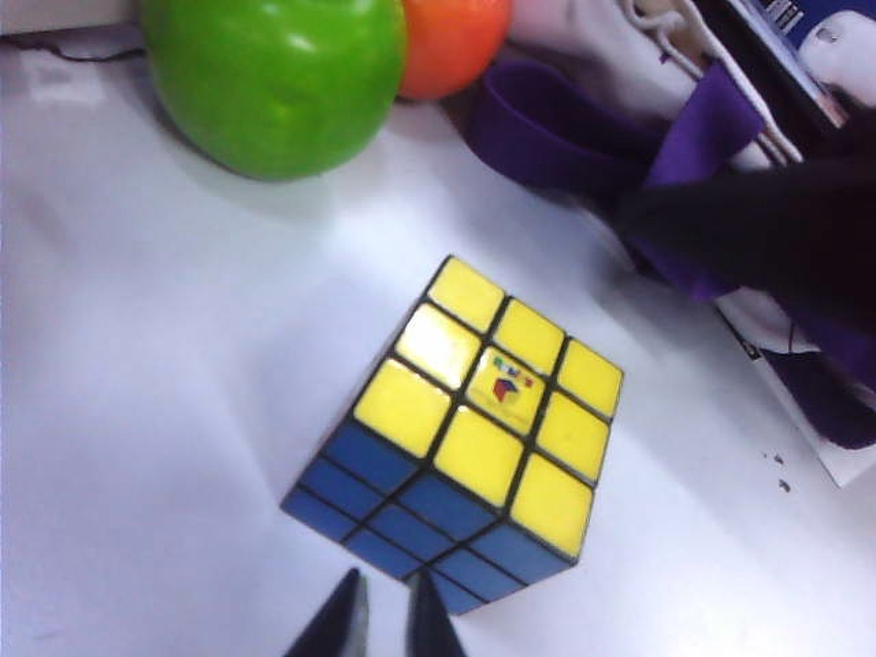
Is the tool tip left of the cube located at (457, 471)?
Yes
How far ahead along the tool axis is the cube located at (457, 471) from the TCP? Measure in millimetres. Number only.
29
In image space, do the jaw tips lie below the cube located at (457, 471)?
Yes
